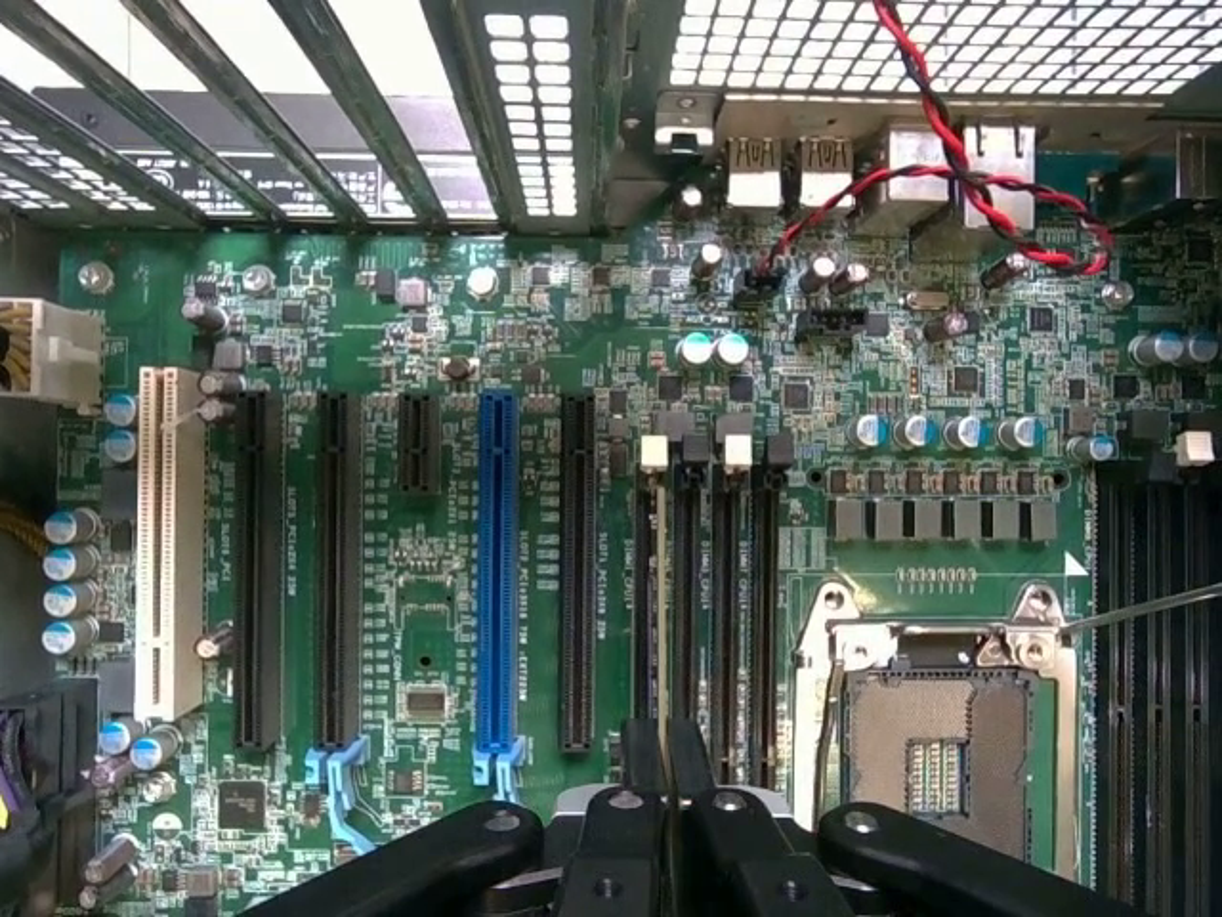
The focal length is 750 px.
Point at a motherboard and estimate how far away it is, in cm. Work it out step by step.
Pixel: (461, 505)
Opposite edges: (62, 577), (1095, 551)
Apparent span = √((1095 − 62)² + (577 − 551)²) = 1033 px
Physical span ≈ 27.1 cm
Depth = focal length × physical span / apparent span = 750 × 27.1 / 1033 = 19.7 cm
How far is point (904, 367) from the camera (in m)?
0.203
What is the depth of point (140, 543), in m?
0.182
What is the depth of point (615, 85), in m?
0.125
